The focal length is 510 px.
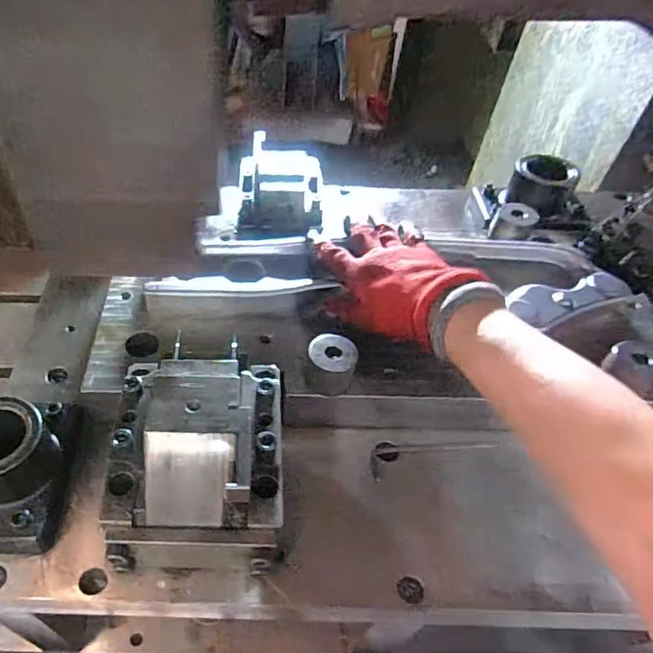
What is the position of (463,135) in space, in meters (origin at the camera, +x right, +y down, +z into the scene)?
(0.401, -0.571, 1.780)

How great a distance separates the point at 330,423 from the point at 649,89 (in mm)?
764

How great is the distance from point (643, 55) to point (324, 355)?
78.4cm

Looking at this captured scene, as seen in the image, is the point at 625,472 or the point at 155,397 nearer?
the point at 625,472

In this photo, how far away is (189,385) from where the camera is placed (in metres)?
0.358

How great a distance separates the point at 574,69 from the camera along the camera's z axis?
3.538ft

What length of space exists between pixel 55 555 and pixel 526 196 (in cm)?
64.3

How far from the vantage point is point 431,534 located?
405mm

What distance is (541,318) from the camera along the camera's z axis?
0.497 meters

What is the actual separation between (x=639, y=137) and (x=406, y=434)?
73.0cm

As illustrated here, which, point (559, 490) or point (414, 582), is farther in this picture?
point (414, 582)

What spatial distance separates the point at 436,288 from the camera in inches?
16.13

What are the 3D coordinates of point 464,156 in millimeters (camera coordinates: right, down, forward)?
(411, -515, 1799)

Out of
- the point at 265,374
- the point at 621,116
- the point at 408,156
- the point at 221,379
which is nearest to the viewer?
the point at 221,379

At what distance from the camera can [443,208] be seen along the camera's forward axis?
2.462 ft

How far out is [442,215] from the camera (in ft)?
2.438

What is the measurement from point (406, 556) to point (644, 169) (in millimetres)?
835

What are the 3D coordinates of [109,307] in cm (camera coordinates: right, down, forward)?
(-21.5, -1.8, 48.1)

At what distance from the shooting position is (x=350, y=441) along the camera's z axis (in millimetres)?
459

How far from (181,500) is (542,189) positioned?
0.556m

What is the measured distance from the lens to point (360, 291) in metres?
0.454

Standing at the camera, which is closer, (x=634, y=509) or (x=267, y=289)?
(x=634, y=509)

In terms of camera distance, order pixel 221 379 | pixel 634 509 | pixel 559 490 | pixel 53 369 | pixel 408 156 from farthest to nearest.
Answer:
pixel 408 156 → pixel 53 369 → pixel 221 379 → pixel 559 490 → pixel 634 509
